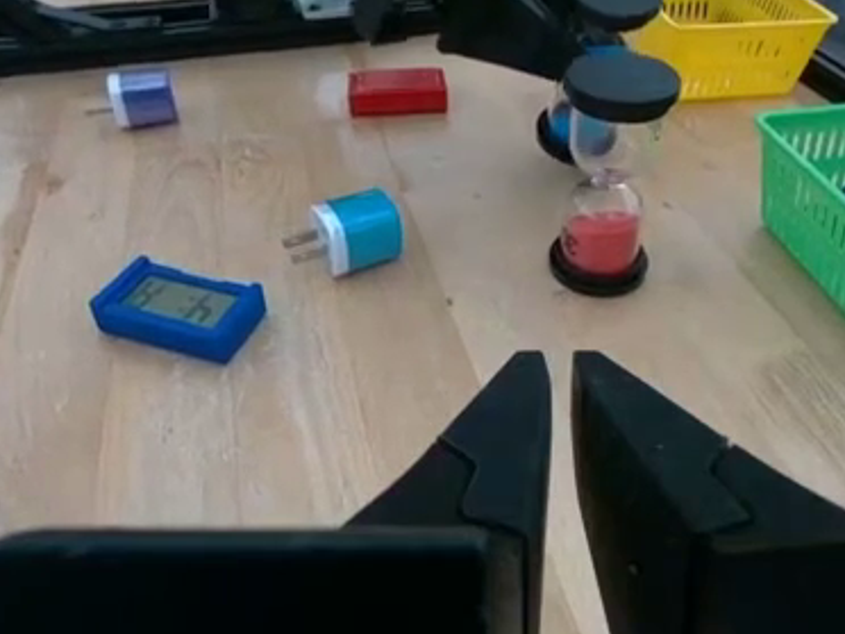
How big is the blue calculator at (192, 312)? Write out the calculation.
Actual size ≈ 6.5 cm
Edges: (103, 291), (256, 328)
Size in the image = √((256 − 103)² + (328 − 291)²) = 157 px
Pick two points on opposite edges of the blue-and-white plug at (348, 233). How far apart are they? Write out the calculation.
Actual size ≈ 5.2 cm
Edges: (290, 250), (400, 219)
Size in the image = √((400 − 290)² + (250 − 219)²) = 114 px
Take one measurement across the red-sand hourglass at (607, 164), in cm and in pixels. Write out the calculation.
Actual size ≈ 10.6 cm
Edges: (584, 294), (628, 52)
Size in the image = √((628 − 584)² + (294 − 52)²) = 246 px
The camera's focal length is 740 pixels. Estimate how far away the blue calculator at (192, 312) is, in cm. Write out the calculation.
Distance from the camera = focal length × actual size ÷ size in the image = 740 × 6.5 ÷ 157 = 30.6 cm
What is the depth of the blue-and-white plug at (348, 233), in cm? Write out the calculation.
Distance from the camera = focal length × actual size ÷ size in the image = 740 × 5.2 ÷ 114 = 33.8 cm
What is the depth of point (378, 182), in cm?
40.6
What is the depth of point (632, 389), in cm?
9.0
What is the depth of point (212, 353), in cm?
29.4
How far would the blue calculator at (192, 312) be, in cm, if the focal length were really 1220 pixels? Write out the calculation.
Distance from the camera = focal length × actual size ÷ size in the image = 1220 × 6.5 ÷ 157 = 50.5 cm
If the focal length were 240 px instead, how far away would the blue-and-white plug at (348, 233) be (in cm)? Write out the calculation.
Distance from the camera = focal length × actual size ÷ size in the image = 240 × 5.2 ÷ 114 = 10.9 cm
